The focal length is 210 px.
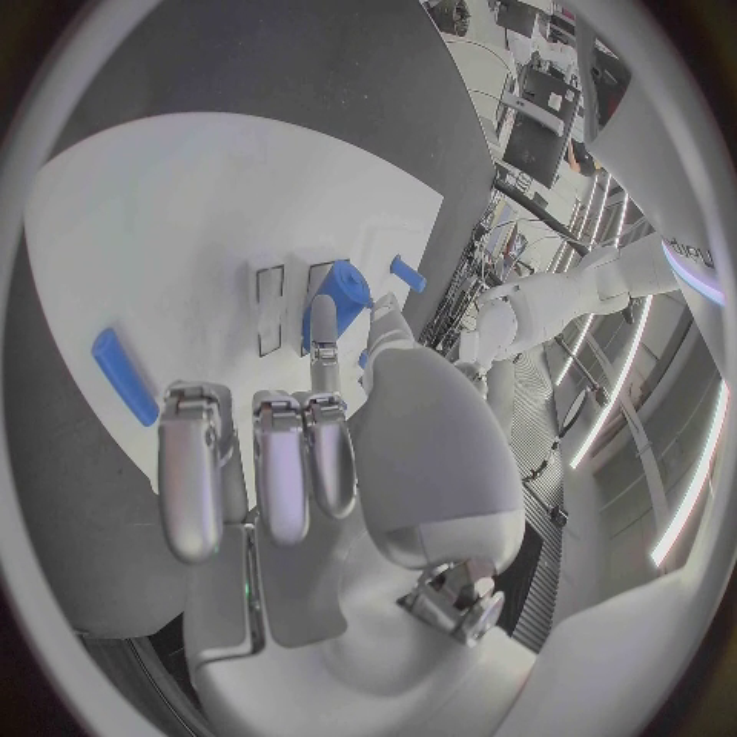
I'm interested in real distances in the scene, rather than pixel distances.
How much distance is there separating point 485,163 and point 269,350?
530mm

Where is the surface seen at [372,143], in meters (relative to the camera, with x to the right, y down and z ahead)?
(0.007, -0.140, 0.125)

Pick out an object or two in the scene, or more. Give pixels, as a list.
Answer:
- blue block (344, 294)
- loose blue bar (122, 373)

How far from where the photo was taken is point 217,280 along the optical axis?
9.5cm

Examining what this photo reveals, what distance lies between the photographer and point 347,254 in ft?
0.562

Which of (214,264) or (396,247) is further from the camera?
(396,247)

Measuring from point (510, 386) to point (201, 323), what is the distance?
1126 millimetres

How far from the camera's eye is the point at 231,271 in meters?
0.100

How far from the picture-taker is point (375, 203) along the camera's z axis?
16.4 cm

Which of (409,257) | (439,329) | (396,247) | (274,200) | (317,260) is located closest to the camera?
(274,200)

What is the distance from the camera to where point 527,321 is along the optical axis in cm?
30.8

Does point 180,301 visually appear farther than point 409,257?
No

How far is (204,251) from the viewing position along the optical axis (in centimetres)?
8.2

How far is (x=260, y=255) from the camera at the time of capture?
0.362 ft

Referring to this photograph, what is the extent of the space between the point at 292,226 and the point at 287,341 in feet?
0.236

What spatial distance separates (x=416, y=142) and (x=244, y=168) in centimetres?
17.5

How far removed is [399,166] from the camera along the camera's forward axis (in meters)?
0.161

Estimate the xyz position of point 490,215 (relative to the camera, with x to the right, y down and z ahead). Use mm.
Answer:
(448, -429, 572)
